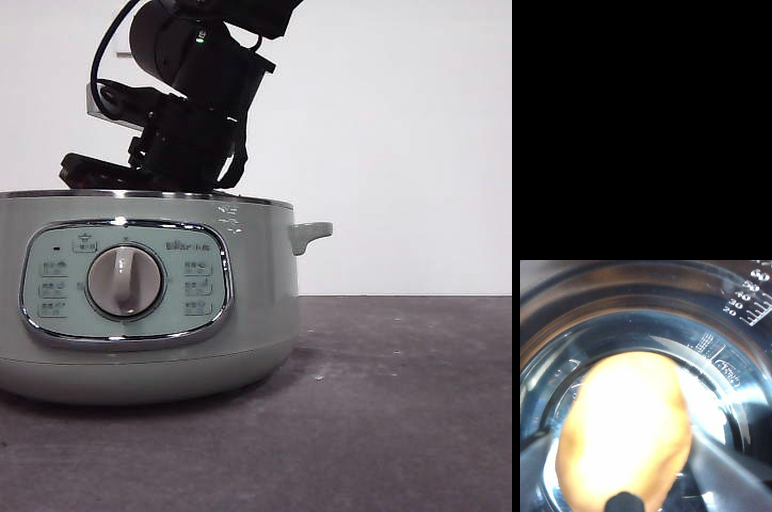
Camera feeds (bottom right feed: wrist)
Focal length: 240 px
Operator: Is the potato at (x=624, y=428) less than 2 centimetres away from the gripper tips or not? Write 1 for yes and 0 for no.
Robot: 0
